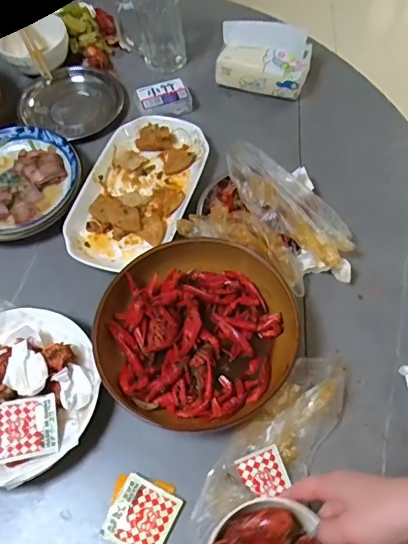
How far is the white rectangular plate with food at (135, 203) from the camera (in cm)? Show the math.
Opposite edges: (175, 118), (98, 269)
Real size ≈ 24.4 cm
Size in pixels = sqrt((175 - 98)^2 + (269 - 118)^2) = 169 px
Focal length ≈ 480 px
Distance from the camera = focal length * real size / size in pixels = 480 * 24.4 / 169 = 69.3 cm
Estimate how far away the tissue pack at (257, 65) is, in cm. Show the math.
Opposite edges: (216, 60), (310, 60)
Real size ≈ 15.5 cm
Size in pixels = 310 - 216 = 94 px
Distance from the camera = focal length * real size / size in pixels = 480 * 15.5 / 94 = 79.1 cm
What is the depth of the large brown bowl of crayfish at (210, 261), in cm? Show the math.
Opposite edges: (91, 335), (301, 335)
Real size ≈ 24.8 cm
Size in pixels = 301 - 91 = 210 px
Distance from the camera = focal length * real size / size in pixels = 480 * 24.8 / 210 = 56.7 cm
